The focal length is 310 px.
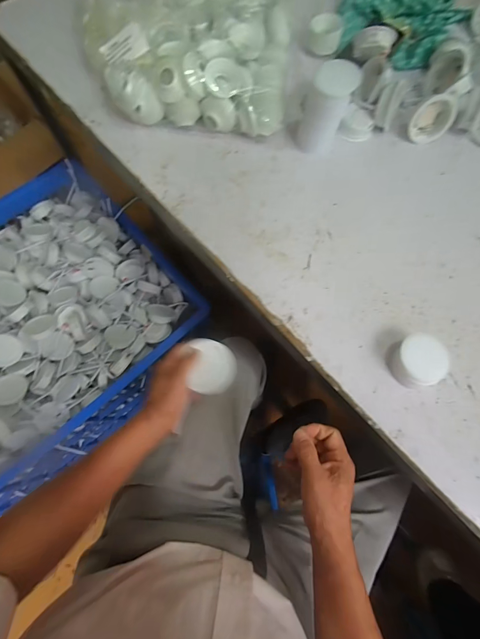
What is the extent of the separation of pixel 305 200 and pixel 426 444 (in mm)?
391

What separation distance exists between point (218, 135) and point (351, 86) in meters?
0.215

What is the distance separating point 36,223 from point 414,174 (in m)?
0.897

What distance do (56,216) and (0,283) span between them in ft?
0.849

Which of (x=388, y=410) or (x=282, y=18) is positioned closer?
(x=388, y=410)

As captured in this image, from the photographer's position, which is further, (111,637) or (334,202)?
(334,202)

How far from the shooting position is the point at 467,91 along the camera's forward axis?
51.7 cm

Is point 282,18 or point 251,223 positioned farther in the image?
point 282,18

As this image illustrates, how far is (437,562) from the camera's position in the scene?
32.12 inches

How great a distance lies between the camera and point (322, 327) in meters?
0.439

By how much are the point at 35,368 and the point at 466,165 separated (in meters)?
0.972

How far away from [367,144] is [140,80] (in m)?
0.376

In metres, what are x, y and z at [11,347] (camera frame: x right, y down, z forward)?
(-0.539, 0.066, 0.740)

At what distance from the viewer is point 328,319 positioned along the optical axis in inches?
17.46

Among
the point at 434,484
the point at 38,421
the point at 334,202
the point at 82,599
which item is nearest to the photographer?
the point at 82,599

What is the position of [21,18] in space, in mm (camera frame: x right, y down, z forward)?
(-403, -556, 577)

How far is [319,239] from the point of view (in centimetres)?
48.3

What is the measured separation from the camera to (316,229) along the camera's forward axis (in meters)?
0.489

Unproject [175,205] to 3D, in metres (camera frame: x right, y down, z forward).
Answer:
(-0.101, -0.179, 0.492)

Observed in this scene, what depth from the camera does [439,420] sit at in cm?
40.7

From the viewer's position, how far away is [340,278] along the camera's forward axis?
0.464 meters

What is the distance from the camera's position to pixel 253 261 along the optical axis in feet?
1.532

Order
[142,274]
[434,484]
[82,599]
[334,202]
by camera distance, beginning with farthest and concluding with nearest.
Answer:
1. [142,274]
2. [334,202]
3. [434,484]
4. [82,599]
